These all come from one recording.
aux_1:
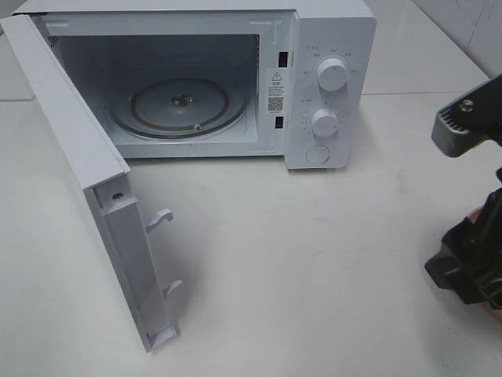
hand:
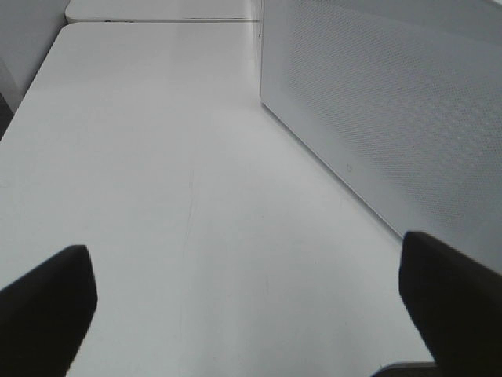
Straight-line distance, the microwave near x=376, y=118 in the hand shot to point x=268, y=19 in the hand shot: 182 mm.
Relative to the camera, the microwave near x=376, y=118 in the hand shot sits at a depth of 364 mm.
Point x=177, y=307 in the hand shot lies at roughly 356 mm from the camera.
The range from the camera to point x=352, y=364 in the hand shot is 326 mm.
